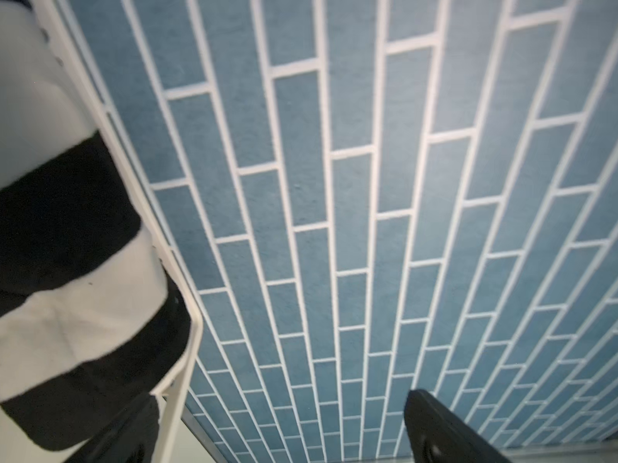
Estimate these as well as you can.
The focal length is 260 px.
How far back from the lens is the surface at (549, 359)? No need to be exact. 17 in
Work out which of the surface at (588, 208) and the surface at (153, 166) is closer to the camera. the surface at (153, 166)
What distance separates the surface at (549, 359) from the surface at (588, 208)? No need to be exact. 11 in
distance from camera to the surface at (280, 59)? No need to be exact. 8 in
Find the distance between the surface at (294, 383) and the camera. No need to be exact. 17 in
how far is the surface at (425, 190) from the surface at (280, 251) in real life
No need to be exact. 6 in
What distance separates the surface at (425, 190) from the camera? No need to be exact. 10 in
